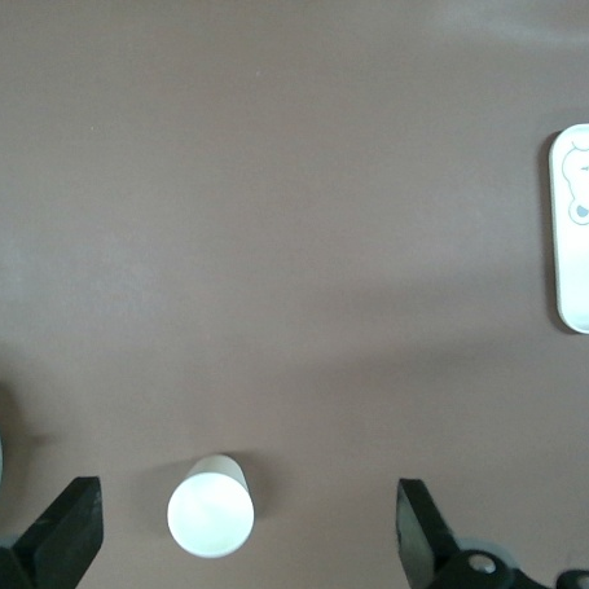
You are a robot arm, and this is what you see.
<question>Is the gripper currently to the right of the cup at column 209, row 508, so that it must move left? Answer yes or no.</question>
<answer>Yes</answer>
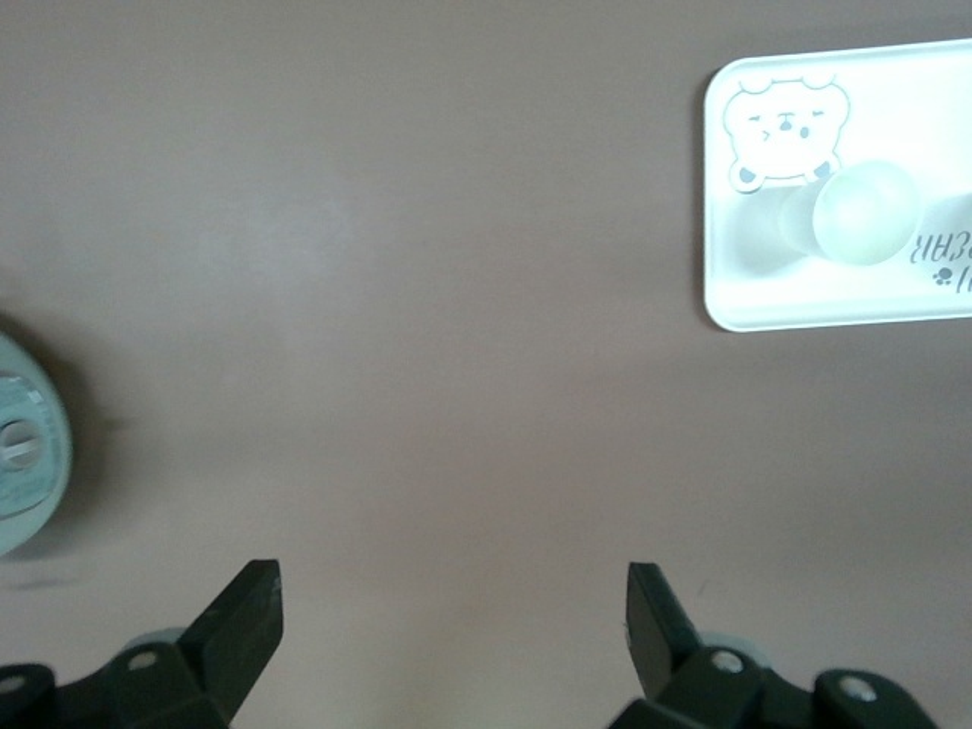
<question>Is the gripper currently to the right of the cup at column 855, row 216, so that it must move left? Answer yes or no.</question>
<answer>No</answer>
